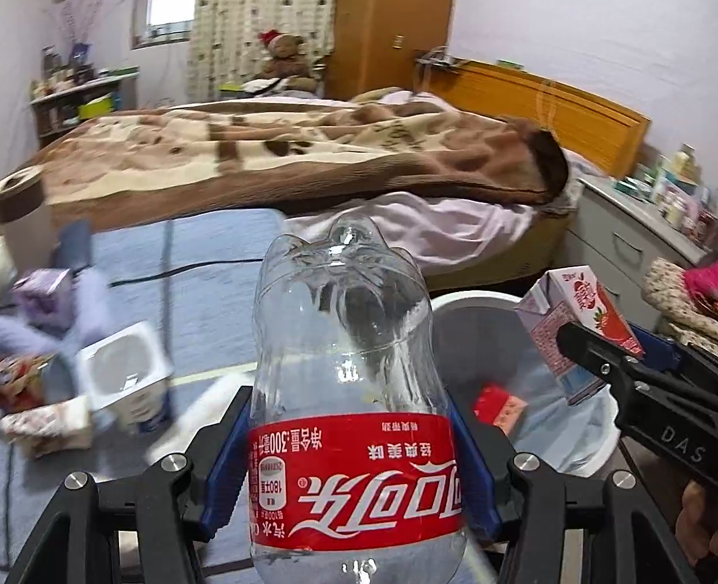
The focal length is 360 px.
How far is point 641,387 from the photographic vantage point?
0.308 feet

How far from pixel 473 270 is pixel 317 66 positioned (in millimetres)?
2224

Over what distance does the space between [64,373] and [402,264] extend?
0.883 feet

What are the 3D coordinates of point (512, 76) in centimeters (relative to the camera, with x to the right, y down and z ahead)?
(70.4, -98.9, 130.3)

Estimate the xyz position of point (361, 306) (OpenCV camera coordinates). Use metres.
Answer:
(0.001, 0.004, 0.103)

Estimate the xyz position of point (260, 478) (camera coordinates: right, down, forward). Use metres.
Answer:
(-0.026, 0.049, 0.082)

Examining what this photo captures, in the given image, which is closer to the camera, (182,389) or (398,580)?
(398,580)

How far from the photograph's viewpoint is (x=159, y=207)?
567 mm

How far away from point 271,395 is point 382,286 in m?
0.045

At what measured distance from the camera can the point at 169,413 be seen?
22.9 cm

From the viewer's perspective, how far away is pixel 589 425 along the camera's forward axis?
0.291 meters

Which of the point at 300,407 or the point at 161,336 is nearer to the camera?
the point at 300,407

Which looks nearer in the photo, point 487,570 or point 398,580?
point 398,580

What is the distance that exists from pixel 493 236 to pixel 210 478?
2.490ft

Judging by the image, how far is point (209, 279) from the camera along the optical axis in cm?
35.5

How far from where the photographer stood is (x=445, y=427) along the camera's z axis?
9.1 cm

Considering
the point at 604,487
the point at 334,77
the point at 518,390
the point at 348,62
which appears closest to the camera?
the point at 604,487

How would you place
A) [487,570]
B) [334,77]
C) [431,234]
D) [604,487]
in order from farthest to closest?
[334,77], [431,234], [487,570], [604,487]

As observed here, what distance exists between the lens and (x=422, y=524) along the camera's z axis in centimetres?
7.2

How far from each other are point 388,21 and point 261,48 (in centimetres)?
99.7

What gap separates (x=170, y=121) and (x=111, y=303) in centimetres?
106.4

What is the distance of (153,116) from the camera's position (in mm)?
1084

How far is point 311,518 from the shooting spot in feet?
0.233
